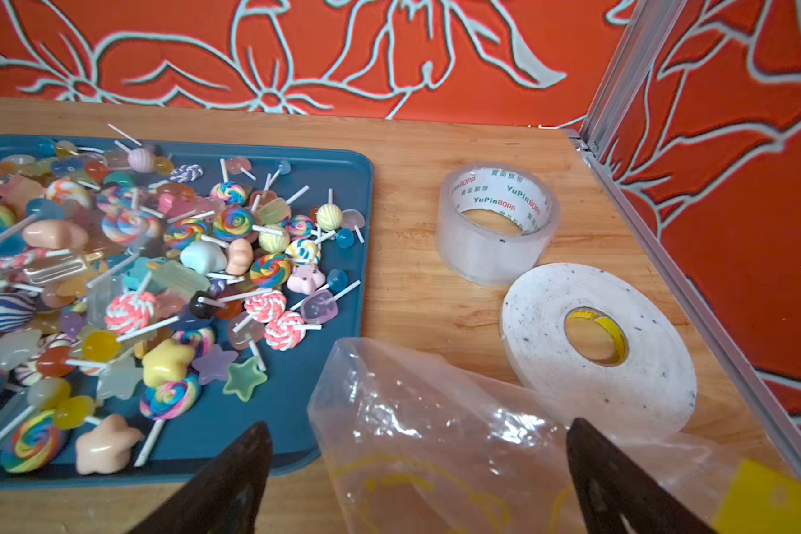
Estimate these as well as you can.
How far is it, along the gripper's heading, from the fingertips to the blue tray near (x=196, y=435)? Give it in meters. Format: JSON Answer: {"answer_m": 0.040}
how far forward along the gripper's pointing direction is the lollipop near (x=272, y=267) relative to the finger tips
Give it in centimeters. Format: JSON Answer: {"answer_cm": 11.9}
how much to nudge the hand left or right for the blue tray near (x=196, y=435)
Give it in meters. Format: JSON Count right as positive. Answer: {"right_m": -0.117}
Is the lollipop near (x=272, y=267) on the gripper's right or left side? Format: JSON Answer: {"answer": "left"}
